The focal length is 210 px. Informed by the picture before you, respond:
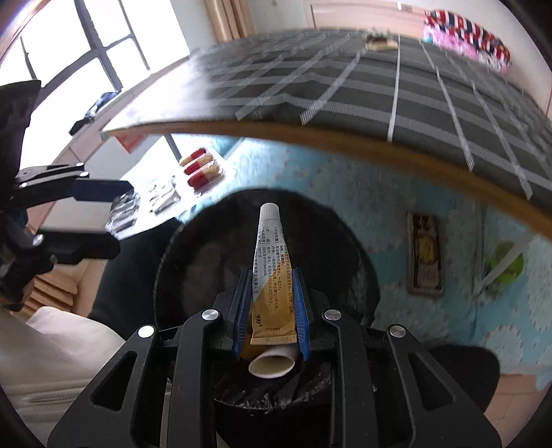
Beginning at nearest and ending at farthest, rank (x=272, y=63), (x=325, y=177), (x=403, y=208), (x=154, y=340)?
(x=154, y=340)
(x=272, y=63)
(x=403, y=208)
(x=325, y=177)

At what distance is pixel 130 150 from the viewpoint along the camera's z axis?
0.372m

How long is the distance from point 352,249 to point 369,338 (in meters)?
0.117

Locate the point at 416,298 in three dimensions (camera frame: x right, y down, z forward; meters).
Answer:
(0.229, 0.119, 0.272)

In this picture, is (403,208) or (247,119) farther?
(403,208)

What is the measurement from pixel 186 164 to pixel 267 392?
213 millimetres

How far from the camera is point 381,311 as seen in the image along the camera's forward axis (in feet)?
0.930

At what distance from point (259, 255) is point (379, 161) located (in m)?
0.087

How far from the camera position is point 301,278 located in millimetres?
107

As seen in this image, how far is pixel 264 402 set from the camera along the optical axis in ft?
0.466

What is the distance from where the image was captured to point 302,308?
8.6cm

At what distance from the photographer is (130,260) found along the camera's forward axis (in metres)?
0.289

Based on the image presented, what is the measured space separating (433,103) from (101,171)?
5.122ft

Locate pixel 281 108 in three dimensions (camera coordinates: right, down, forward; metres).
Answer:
(0.004, -0.078, 0.126)

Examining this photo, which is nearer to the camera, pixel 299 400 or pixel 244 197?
pixel 299 400

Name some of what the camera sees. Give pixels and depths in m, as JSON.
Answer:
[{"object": "blister pack", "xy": [165, 196], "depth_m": 0.113}, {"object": "blue patterned mat", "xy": [414, 192], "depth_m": 0.359}, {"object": "flat packet", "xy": [426, 253], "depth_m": 0.297}]

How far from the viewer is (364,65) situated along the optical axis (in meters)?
0.161

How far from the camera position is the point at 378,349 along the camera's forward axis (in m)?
0.060
